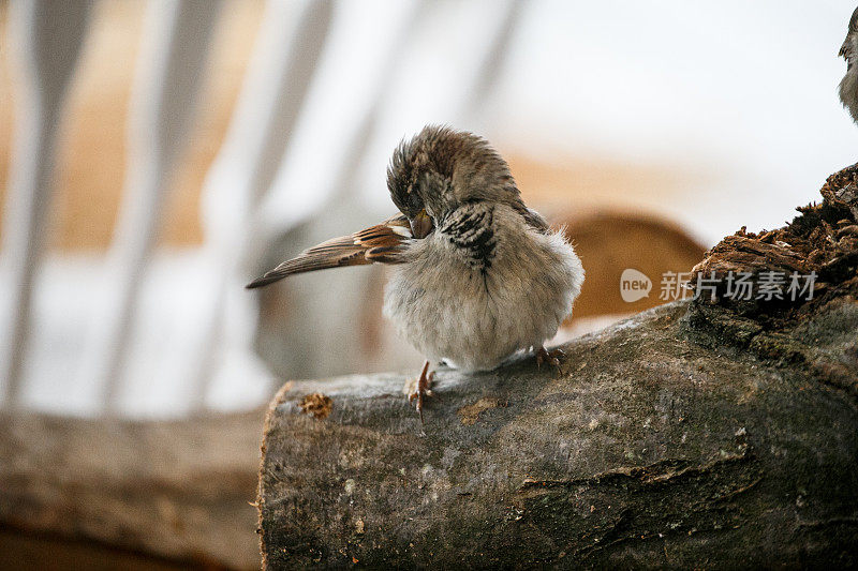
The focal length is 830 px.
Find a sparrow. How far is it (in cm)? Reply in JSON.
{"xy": [459, 257], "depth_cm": 22.9}
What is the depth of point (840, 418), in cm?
20.0
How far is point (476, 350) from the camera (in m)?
0.237
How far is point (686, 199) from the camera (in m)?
0.267
